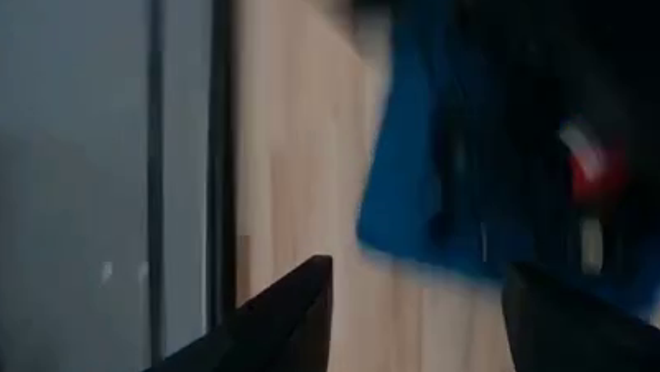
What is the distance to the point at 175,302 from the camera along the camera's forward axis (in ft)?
5.737

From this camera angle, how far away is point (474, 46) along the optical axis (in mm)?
327

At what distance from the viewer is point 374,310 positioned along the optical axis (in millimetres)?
423

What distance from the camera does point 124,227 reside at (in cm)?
188.2

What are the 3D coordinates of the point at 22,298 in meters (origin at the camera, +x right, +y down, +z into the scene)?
(-1.191, 0.441, 2.169)

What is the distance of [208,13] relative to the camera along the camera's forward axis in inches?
20.19

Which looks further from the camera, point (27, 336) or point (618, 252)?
point (27, 336)

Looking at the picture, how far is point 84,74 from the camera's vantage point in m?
2.014

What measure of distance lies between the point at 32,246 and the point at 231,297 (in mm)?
1955

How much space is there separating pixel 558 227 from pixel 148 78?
174.7cm

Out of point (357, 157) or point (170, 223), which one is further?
point (170, 223)

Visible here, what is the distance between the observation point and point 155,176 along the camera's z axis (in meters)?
1.813

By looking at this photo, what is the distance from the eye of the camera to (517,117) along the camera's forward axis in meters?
0.316

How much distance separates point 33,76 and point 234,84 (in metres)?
2.004

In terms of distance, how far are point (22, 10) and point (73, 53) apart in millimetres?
380

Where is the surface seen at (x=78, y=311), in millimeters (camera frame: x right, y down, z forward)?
(-904, 456, 1998)

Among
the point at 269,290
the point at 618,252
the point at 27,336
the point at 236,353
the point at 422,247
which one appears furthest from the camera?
the point at 27,336

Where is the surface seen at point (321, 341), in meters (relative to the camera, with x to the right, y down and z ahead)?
(-0.001, 0.027, 0.092)

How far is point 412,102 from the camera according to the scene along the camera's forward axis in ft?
1.191

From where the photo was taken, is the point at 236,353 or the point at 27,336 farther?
the point at 27,336

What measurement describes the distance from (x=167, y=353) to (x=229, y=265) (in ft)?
4.654

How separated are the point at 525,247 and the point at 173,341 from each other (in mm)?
1626

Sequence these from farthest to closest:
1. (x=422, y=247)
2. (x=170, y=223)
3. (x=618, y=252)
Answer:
(x=170, y=223) > (x=422, y=247) > (x=618, y=252)
